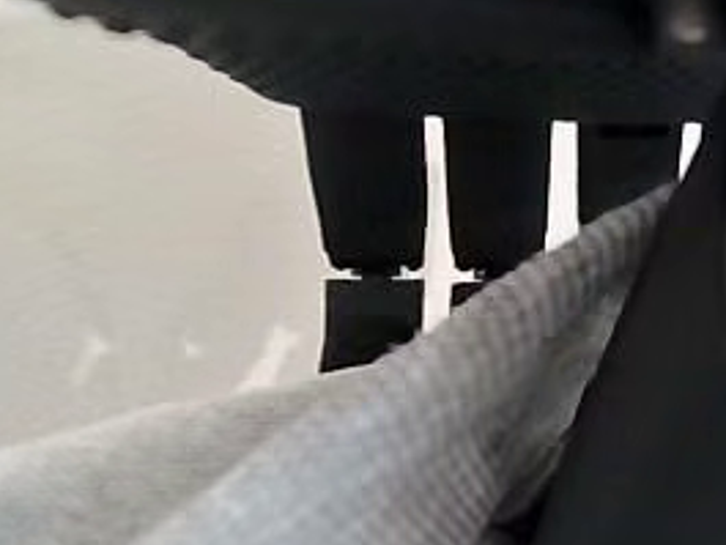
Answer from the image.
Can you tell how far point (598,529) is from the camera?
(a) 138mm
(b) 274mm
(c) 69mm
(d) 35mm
(c) 69mm
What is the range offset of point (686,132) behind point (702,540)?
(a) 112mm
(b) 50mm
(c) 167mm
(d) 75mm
(b) 50mm
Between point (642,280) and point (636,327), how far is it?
4mm
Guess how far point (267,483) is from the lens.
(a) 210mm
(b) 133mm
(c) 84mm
(c) 84mm
